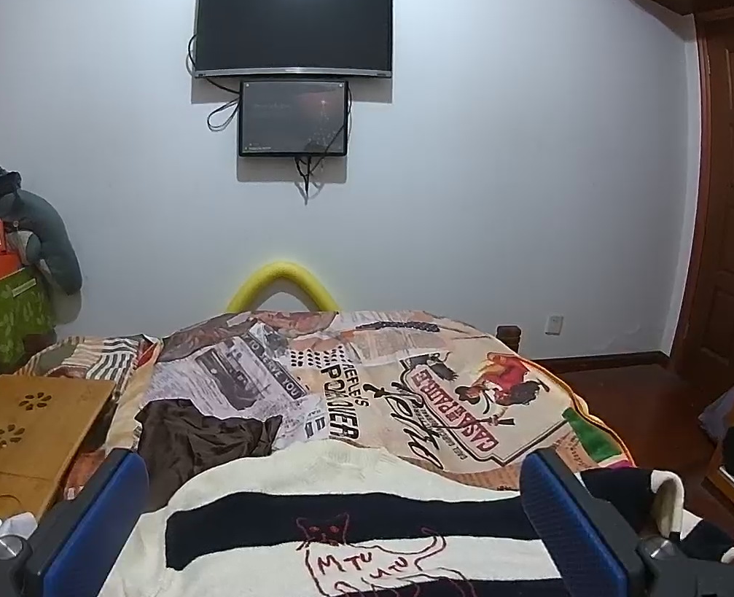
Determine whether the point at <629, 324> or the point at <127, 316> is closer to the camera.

Looks like the point at <127, 316>.

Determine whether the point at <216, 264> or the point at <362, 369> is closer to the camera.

Looks like the point at <362, 369>.

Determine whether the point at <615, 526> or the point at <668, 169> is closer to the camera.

Looks like the point at <615, 526>.

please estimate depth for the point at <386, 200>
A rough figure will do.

I'd say 1.7 metres.

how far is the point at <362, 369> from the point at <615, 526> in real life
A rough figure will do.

~0.8 metres

